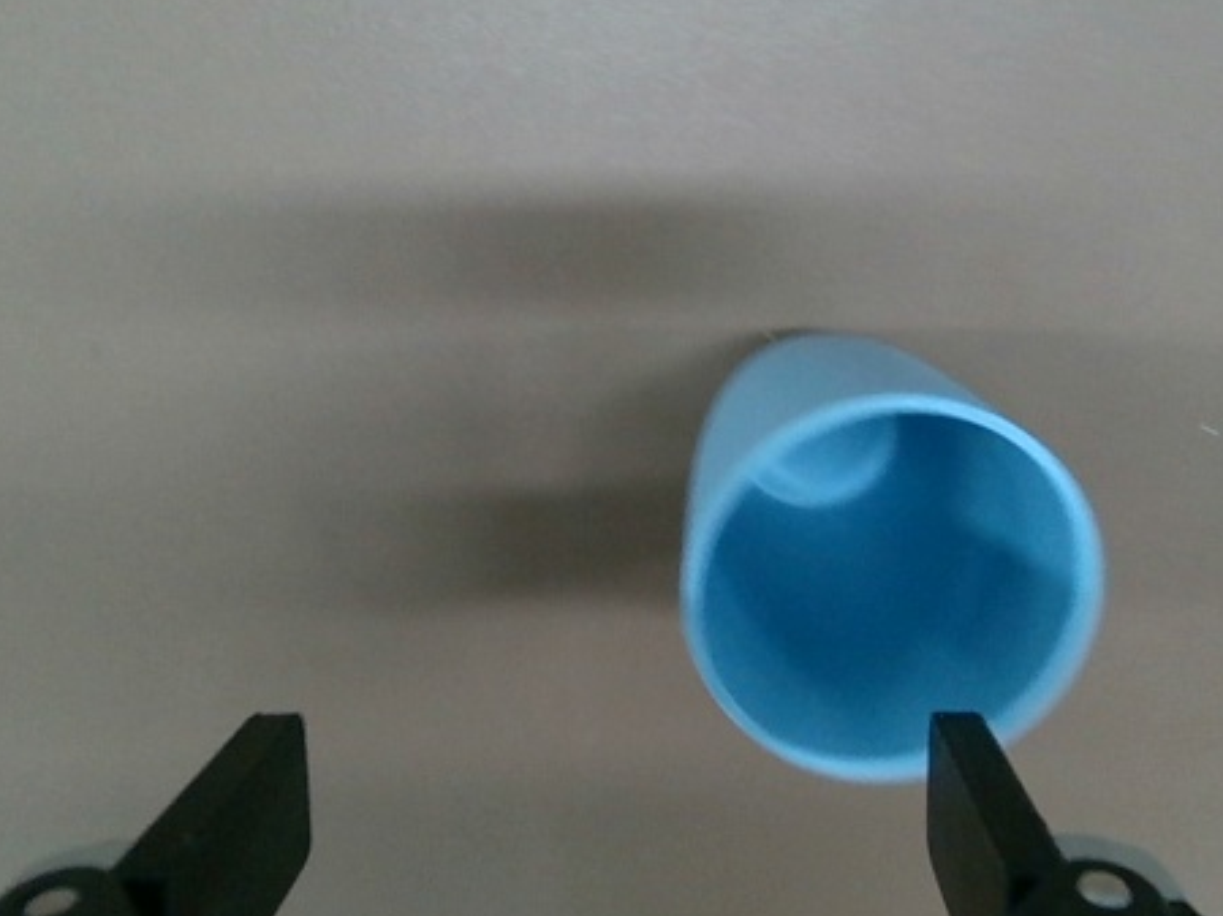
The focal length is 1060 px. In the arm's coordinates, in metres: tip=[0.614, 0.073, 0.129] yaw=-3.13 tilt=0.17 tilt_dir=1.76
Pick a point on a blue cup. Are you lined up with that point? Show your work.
Blue cup: pixel (892, 555)
Spot straight below the gripper: (634, 456)
Error right in the picture ≈ 0.062 m
Error up in the picture ≈ -0.014 m
Picture right, in the arm's axes = (cos(yaw), sin(yaw)) = (cos(-3.13), sin(-3.13)) = (-1.000, -0.012)
Picture up, in the arm's axes = (-sin(yaw), cos(yaw)) = (0.012, -1.000)
Move = error right × picture right + error up × picture up = 0.062 × (-1.000, -0.012) + (-0.014) × (0.012, -1.000) = (-0.062, 0.013) m
New position = tip + move = (0.614, 0.073) + (-0.062, 0.013) = (0.552, 0.086) m
Length of the move = √((-0.062)² + 0.013²) = 0.063 m
Lined up (within 0.02 m)? 0.063 ≥ 0.02, so no
